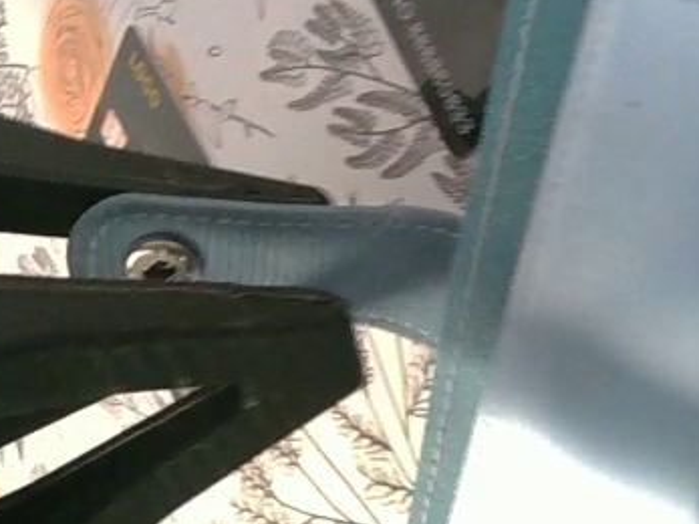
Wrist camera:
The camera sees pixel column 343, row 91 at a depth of 15.1 cm.
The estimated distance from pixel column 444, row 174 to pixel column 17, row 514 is 7.8 cm.
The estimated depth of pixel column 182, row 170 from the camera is 12.1 cm.
